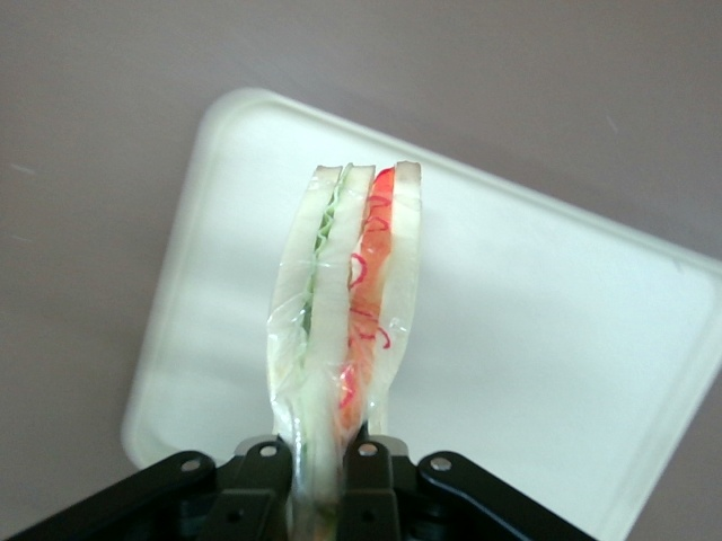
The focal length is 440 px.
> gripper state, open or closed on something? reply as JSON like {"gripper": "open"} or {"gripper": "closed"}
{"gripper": "closed"}
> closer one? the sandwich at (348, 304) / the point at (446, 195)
sandwich at (348, 304)
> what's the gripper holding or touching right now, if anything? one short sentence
It's holding a sandwich in clear plastic wrap.
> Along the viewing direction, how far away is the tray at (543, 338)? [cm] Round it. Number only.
31
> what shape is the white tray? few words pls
rectangular with rounded corners
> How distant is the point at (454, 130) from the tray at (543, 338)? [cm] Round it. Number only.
16
